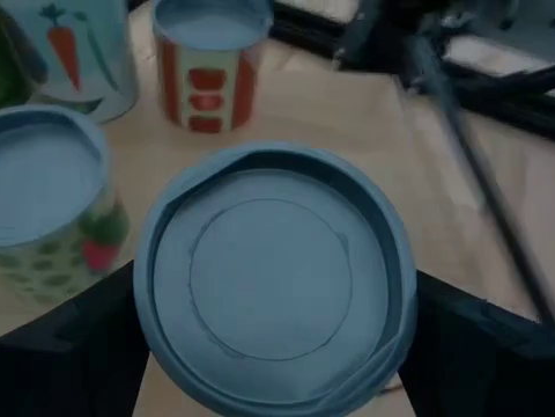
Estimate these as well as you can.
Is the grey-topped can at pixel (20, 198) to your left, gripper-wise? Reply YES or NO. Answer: YES
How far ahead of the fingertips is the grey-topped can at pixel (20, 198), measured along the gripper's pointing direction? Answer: 3.3 centimeters forward.
